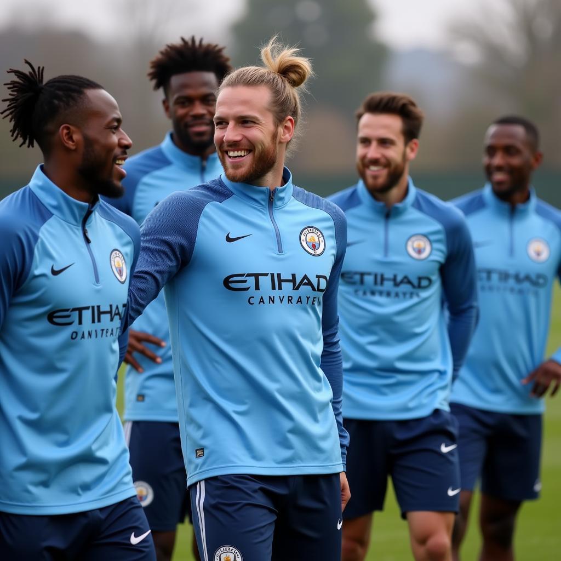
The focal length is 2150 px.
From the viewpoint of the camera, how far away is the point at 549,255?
12961mm

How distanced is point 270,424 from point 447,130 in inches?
2755

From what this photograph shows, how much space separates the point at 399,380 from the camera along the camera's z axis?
10.6 meters

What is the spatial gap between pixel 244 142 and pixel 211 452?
1.07 meters

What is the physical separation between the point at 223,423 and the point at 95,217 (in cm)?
81

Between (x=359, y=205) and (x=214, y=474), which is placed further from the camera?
(x=359, y=205)

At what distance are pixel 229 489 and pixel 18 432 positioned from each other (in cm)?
83

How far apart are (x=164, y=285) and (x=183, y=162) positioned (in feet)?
12.4

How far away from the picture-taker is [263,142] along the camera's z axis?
24.3 ft

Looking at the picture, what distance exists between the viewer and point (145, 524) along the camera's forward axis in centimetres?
713

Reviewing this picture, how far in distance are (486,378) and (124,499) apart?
5.92 meters

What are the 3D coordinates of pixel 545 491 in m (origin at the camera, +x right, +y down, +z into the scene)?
(2.14, 1.70, 17.33)

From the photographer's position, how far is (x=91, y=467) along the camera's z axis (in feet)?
22.4

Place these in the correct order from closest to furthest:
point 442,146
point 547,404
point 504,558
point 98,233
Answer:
point 98,233 < point 504,558 < point 547,404 < point 442,146

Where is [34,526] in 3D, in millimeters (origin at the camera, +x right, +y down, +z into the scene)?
(-754, 754, 6590)

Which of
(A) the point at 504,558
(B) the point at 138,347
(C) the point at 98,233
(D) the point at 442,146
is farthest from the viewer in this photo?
(D) the point at 442,146

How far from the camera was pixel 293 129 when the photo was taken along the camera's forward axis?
25.8ft

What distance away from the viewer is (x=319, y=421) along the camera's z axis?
24.4ft

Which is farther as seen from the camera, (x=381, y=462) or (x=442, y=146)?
(x=442, y=146)

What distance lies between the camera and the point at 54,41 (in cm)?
6825

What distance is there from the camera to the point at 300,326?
24.1ft

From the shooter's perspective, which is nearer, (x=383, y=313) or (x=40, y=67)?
(x=40, y=67)

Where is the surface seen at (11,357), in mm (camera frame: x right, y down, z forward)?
(-824, 236, 6582)
